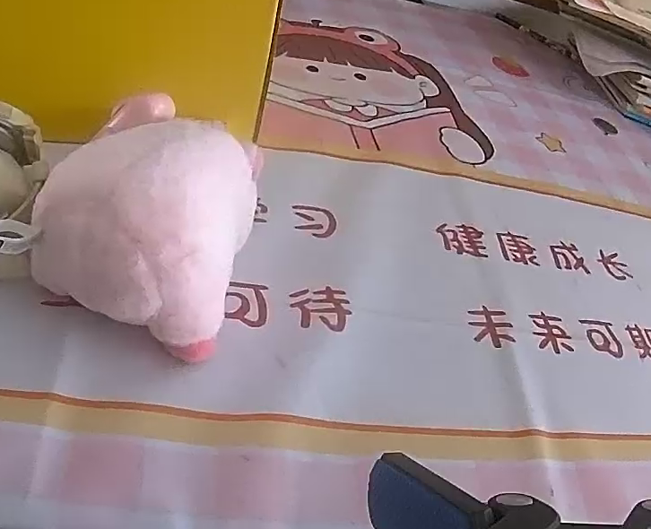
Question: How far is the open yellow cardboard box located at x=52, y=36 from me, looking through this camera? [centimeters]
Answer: 30.1 cm

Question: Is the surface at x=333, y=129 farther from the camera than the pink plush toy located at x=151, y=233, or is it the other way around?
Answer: The surface at x=333, y=129

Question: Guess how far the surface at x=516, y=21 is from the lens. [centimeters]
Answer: 71.9 cm

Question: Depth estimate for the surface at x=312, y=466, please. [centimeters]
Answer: 23.7 cm

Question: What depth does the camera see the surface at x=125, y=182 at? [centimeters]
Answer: 21.9 cm

